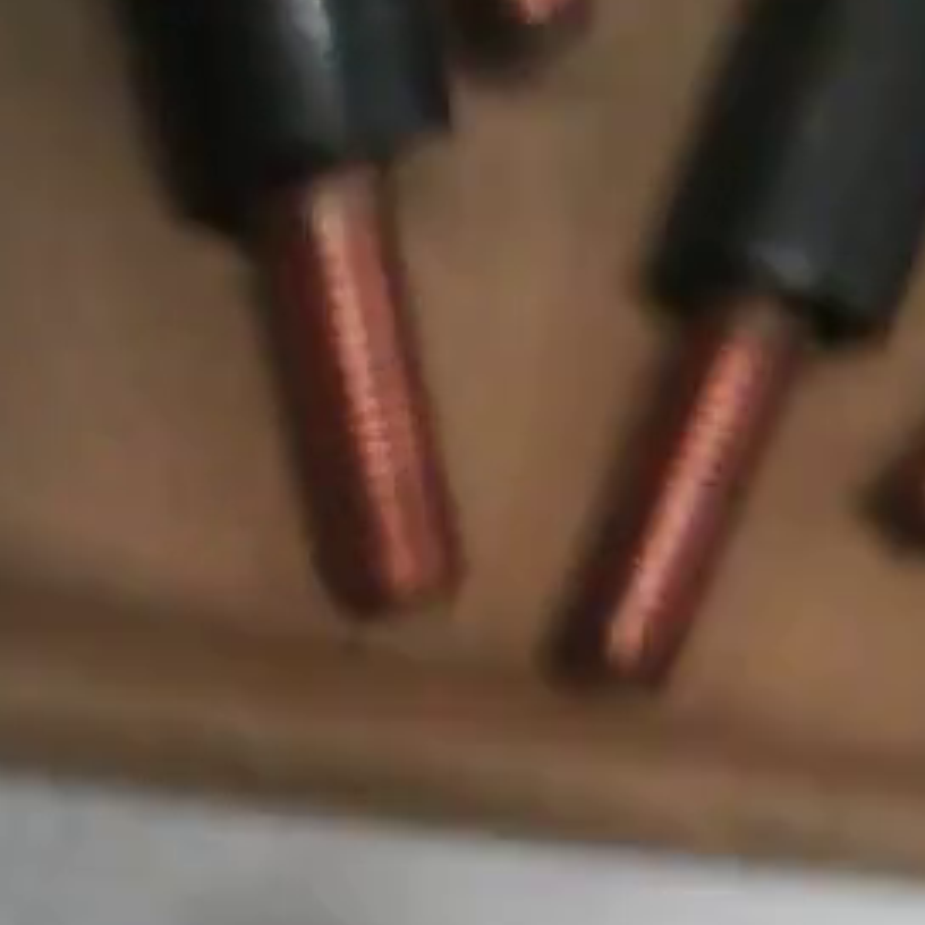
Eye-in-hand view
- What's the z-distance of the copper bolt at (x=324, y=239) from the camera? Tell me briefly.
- It's 4.2 in away.
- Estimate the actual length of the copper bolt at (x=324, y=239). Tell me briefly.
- I make the copper bolt at (x=324, y=239) about 1.1 in.
